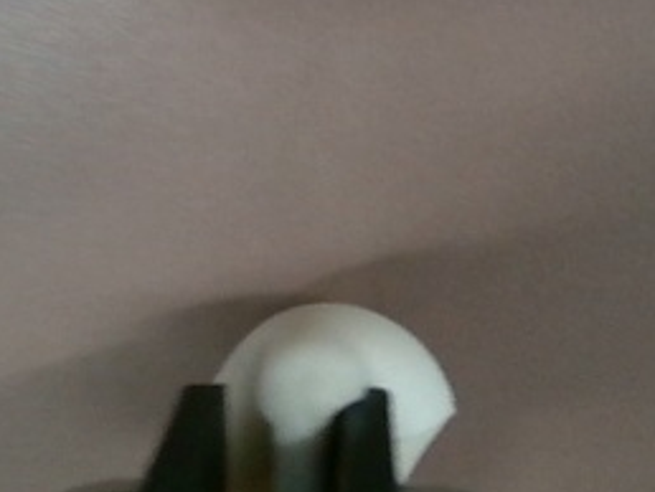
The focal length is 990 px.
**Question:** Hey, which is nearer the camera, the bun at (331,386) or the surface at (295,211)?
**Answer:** It looks like the bun at (331,386) is nearer.

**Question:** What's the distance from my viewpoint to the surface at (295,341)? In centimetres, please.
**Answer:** It's roughly 16.8 cm from the lens.

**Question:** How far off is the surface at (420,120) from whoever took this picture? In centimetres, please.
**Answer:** That's 18.2 cm.

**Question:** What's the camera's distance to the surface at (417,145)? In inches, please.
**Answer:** Somewhere near 7.2 in.

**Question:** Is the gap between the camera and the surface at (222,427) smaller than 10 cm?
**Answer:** nope

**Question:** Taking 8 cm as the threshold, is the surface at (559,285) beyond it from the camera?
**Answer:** yep

